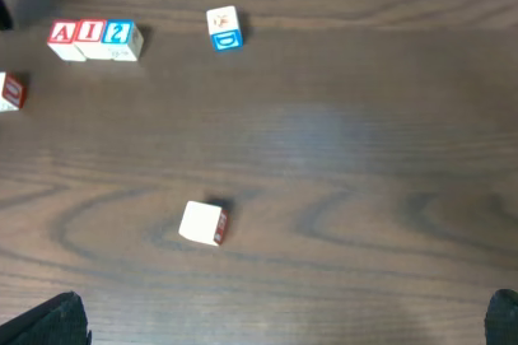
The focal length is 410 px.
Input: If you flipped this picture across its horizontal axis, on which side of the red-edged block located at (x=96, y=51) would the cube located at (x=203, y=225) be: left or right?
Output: right
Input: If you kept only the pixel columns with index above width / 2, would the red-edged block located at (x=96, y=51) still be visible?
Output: no
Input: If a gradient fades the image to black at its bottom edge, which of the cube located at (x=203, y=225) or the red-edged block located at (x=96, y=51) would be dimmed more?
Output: the cube
